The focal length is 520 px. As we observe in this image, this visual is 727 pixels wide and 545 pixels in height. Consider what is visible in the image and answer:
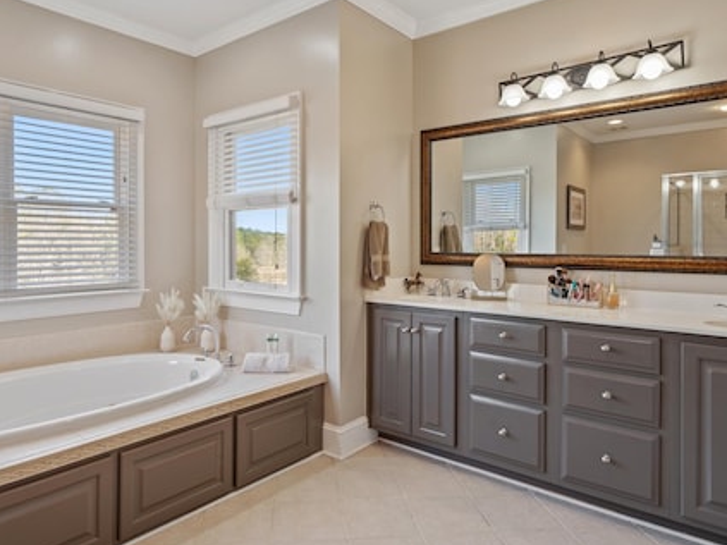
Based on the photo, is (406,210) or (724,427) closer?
(724,427)

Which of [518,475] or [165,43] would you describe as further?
[165,43]

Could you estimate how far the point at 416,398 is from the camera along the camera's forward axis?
3099 mm

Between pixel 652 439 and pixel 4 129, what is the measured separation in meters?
3.64

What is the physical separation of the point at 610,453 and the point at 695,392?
458mm

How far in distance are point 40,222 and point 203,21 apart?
5.43ft

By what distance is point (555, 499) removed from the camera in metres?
2.70

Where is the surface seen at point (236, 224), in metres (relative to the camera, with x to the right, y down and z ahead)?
(-0.91, -0.35, 3.61)

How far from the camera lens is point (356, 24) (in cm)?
304

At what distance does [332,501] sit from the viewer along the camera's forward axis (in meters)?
2.61

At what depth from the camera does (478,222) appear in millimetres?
3308

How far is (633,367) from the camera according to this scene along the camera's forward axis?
241 cm

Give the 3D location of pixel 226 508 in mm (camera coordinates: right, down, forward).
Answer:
(-664, 1118, 2500)

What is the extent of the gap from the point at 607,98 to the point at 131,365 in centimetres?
316

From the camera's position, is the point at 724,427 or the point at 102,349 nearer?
the point at 724,427

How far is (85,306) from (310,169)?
5.45ft

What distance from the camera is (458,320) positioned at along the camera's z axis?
115 inches

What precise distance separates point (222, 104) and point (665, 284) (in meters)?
2.92

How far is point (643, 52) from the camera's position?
2715mm

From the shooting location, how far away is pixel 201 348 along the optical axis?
3.41 metres

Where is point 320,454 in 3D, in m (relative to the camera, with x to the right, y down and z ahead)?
(-0.27, 1.08, 3.14)

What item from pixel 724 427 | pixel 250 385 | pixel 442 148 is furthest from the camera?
pixel 442 148

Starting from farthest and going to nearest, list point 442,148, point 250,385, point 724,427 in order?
point 442,148, point 250,385, point 724,427
